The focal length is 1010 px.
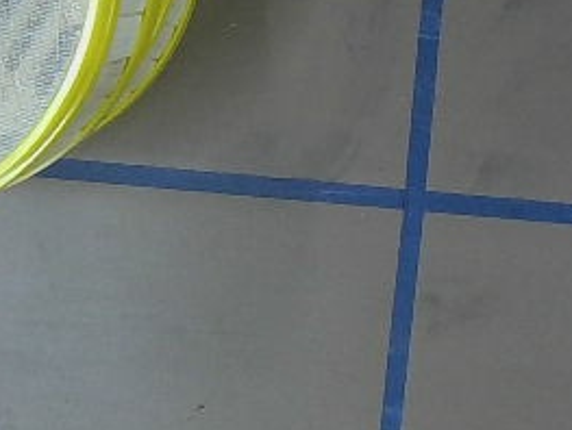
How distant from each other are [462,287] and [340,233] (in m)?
0.064

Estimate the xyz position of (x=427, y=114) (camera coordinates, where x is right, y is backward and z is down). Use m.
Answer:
(0.066, -0.467, -0.047)

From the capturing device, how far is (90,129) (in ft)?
1.332

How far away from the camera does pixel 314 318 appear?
48.3cm

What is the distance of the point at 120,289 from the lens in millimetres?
488

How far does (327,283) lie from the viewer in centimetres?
48.0

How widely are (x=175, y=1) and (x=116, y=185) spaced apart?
0.101m

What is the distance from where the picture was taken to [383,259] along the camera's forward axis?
1.563 feet

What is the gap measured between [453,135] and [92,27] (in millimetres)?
189

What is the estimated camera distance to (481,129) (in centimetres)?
46.6

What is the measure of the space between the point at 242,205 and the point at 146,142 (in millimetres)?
53

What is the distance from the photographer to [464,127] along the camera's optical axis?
466 millimetres

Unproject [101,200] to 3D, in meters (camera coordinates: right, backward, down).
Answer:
(-0.087, -0.484, -0.007)

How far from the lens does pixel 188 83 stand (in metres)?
0.474

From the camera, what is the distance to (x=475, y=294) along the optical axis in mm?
475

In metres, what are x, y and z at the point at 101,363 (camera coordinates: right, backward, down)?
(-0.088, -0.493, 0.072)

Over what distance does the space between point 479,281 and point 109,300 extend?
0.177m

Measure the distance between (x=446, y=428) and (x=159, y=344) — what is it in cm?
14.4
